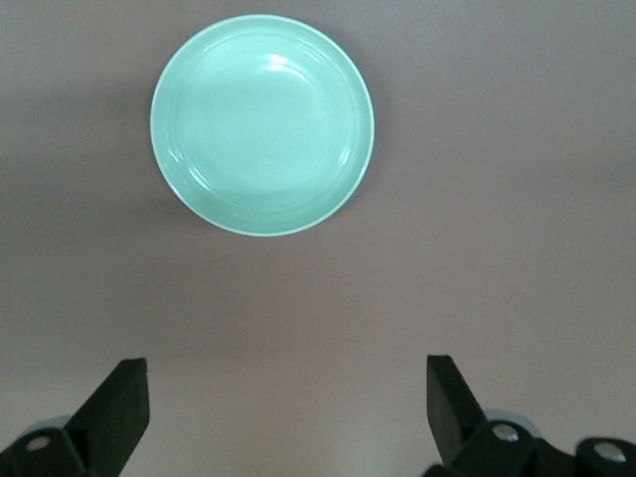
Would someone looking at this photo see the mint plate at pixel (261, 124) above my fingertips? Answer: yes
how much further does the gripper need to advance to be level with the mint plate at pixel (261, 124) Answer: 0.286 m
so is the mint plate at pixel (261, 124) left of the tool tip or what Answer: yes
